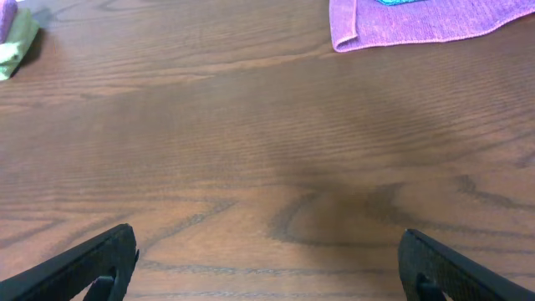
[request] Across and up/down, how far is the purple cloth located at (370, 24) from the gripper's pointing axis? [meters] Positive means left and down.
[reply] (-0.135, -0.073)
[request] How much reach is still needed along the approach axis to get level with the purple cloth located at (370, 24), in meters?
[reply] 0.314
